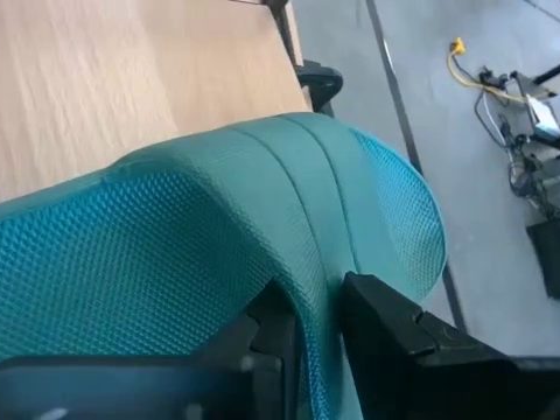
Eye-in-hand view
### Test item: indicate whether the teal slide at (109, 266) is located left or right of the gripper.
left

